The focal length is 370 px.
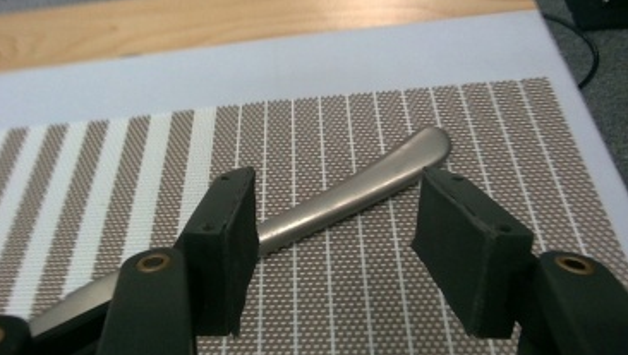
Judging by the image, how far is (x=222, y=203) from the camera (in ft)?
0.262

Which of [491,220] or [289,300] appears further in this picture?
[289,300]

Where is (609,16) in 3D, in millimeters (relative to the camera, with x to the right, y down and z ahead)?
(818, -447, 1042)

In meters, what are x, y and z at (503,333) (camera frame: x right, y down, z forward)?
(0.038, 0.031, 0.076)

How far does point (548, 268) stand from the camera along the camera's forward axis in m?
0.066

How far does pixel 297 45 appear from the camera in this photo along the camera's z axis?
197 mm

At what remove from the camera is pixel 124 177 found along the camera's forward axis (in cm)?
16.9

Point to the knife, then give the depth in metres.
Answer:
(354, 194), 0.146 metres

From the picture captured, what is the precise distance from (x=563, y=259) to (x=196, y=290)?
2.69 inches

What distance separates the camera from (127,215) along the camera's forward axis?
159 millimetres

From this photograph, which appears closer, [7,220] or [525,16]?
[7,220]

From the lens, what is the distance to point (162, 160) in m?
0.171

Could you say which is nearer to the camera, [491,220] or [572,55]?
[491,220]

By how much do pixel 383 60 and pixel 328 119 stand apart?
0.044 meters

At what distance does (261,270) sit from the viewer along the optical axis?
0.466 feet

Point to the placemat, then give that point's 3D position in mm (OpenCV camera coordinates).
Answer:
(71, 182), at (-114, 2, 171)

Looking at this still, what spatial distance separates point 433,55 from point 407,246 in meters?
0.098

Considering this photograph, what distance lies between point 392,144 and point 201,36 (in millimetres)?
151

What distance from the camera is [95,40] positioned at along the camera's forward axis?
0.820 ft
